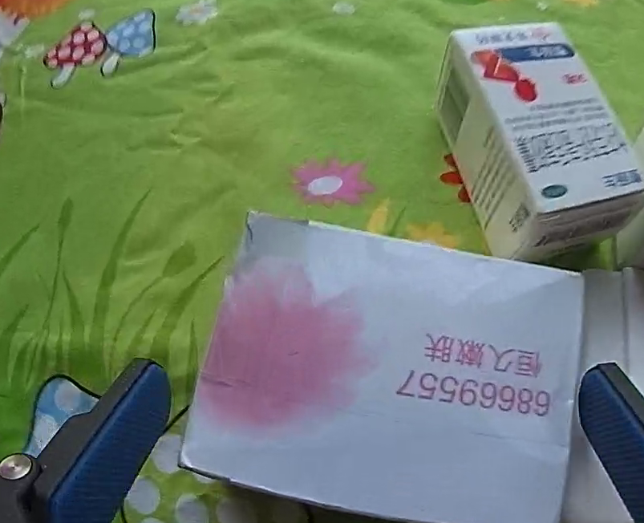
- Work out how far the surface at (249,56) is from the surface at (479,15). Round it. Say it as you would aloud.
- ten centimetres
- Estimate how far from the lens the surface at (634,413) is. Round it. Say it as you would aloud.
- eight centimetres
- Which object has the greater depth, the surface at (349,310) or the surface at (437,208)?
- the surface at (437,208)
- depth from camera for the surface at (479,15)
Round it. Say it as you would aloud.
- nineteen centimetres
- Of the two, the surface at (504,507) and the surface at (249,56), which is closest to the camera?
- the surface at (504,507)
